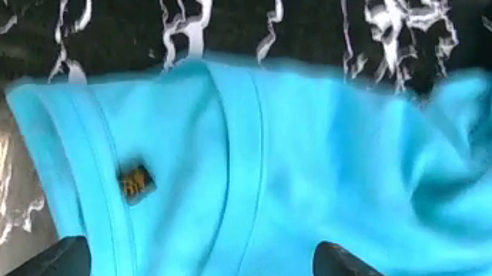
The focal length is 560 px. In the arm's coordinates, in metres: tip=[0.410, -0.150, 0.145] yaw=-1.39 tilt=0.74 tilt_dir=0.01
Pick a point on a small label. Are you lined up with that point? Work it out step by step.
Small label: at (133, 181)
Spot straight below the gripper: (165, 190)
Gap right in the image ≈ -0.015 m
Gap up in the image ≈ 0.005 m
Image right, in the arm's axes = (cos(yaw), sin(yaw)) = (cos(-1.39), sin(-1.39)) = (0.180, -0.984)
Image up, in the arm's axes = (-sin(yaw), cos(yaw)) = (0.984, 0.180)
Move = gap right × image right + gap up × image up = -0.015 × (0.180, -0.984) + 0.005 × (0.984, 0.180) = (0.002, 0.016) m
New position = tip + move = (0.410, -0.150) + (0.002, 0.016) = (0.412, -0.134) m
Distance to move = √(0.002² + 0.016²) = 0.016 m
Lined up (within 0.02 m)? 0.016 < 0.02, so yes
